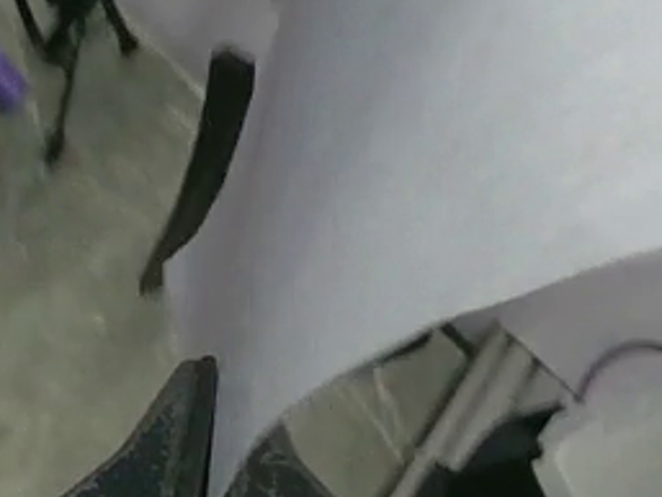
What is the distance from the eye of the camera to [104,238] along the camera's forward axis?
74.9 cm

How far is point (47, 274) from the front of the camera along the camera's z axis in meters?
0.700

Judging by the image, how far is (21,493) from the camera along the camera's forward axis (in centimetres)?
59.6

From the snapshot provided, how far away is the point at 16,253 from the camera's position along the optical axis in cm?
69.4

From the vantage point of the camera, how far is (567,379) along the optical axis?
96.4cm

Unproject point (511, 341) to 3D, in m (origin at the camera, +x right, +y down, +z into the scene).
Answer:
(0.152, 0.079, 0.960)

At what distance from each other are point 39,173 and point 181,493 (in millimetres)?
683

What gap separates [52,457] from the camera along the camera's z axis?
0.622 m

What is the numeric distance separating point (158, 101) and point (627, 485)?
0.468m

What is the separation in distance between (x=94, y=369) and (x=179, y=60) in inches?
15.11

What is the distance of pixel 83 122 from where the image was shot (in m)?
0.805

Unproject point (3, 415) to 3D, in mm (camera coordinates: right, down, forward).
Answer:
(-185, 95, 619)

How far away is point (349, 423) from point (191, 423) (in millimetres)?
679

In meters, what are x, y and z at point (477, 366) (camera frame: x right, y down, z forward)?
(0.118, 0.096, 0.911)

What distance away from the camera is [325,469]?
0.742 meters

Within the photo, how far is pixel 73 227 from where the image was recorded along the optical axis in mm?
737
